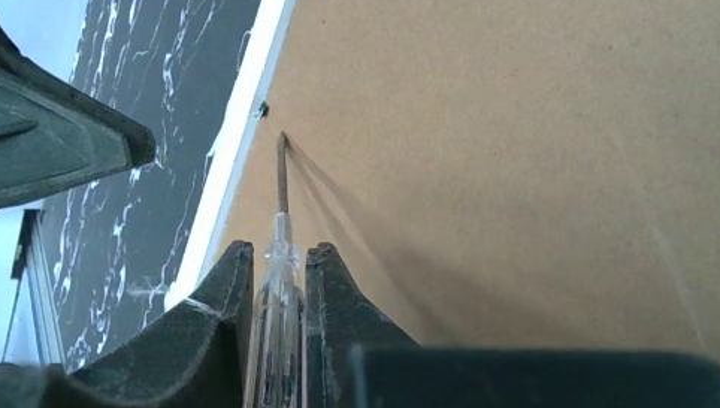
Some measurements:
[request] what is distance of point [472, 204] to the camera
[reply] 5.8 inches
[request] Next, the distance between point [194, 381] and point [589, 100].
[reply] 3.6 inches
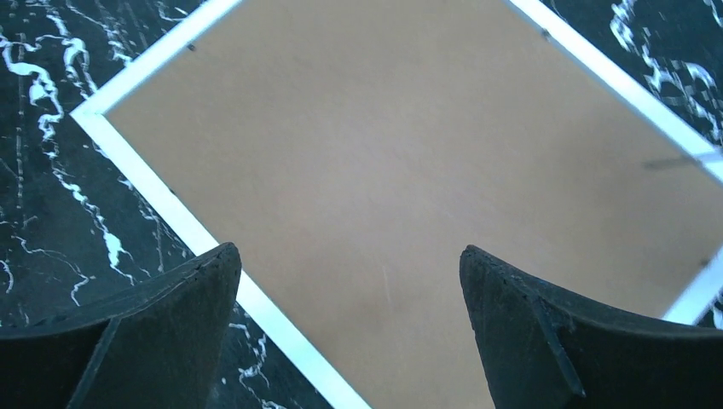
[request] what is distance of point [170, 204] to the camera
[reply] 10.9 inches
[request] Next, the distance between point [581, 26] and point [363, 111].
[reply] 8.6 inches
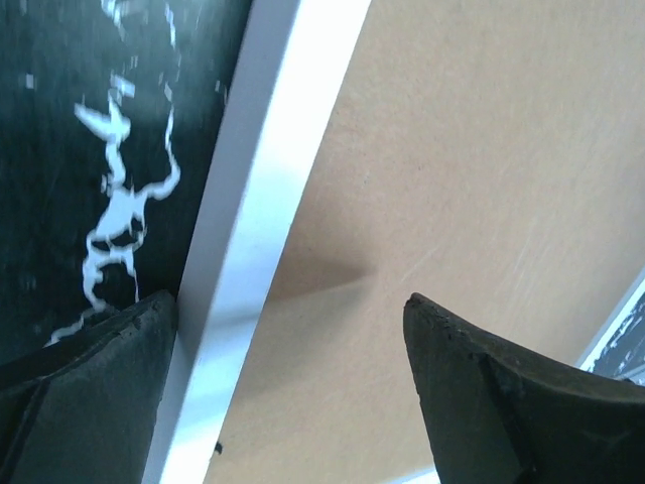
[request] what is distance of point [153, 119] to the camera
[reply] 4.6 inches
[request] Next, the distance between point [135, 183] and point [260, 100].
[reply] 1.7 inches
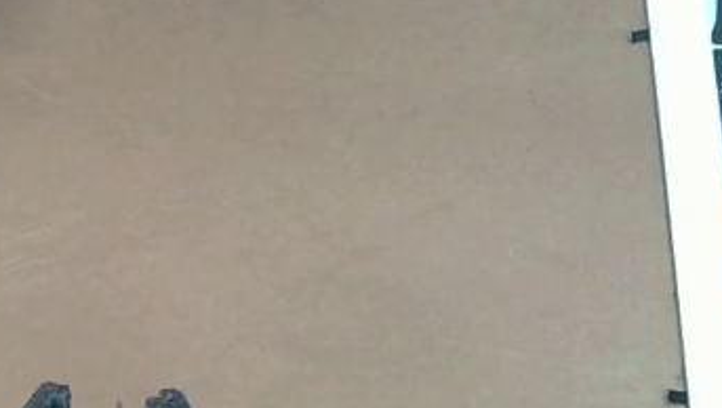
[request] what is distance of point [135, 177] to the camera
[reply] 14.9 inches
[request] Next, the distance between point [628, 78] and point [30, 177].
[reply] 9.5 inches
